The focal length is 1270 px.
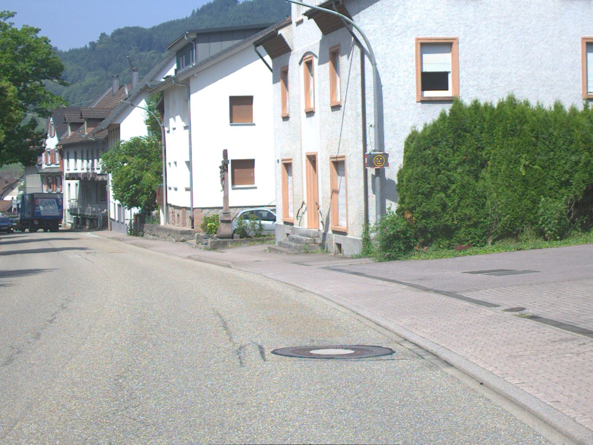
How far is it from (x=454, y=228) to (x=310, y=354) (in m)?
18.3

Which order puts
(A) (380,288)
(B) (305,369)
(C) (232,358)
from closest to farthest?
(B) (305,369), (C) (232,358), (A) (380,288)

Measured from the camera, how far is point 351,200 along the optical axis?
38051 millimetres

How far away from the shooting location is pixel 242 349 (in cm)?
1340

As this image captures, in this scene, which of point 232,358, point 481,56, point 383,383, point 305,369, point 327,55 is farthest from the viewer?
point 327,55

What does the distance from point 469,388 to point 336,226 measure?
2863 centimetres

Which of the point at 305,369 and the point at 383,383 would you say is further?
the point at 305,369

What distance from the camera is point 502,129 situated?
1224 inches

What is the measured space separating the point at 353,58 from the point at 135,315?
2013 cm

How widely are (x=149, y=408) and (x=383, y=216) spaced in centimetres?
2601

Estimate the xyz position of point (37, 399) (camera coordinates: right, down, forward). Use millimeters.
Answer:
(-2049, 1389, 10050)

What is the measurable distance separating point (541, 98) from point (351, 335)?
2267 centimetres

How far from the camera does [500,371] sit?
37.0 ft

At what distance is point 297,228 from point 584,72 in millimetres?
12566

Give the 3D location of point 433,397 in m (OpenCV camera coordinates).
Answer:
(1.07, 1.37, 9.97)

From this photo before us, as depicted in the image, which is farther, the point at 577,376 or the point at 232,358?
the point at 232,358

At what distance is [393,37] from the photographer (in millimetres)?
35162

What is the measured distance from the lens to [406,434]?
840 cm

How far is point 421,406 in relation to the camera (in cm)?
964

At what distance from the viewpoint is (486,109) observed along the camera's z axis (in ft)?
103

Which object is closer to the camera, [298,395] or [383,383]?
[298,395]

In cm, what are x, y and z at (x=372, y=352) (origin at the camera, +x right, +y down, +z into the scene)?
(79, 134, 1320)

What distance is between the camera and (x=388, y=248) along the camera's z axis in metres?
31.3
